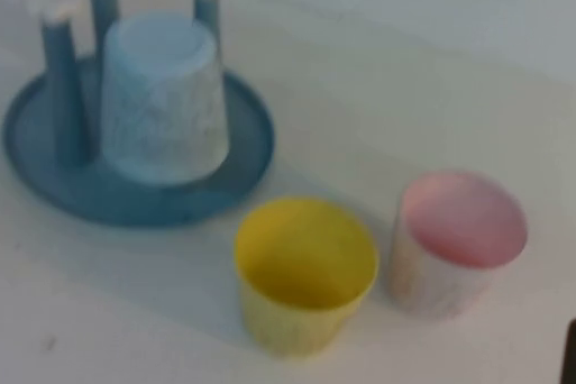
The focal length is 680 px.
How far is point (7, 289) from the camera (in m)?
0.452
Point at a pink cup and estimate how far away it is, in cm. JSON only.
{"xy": [462, 229], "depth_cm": 49.2}
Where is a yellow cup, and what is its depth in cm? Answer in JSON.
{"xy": [307, 257], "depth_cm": 45.6}
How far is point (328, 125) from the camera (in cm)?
64.1
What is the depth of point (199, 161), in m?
0.524
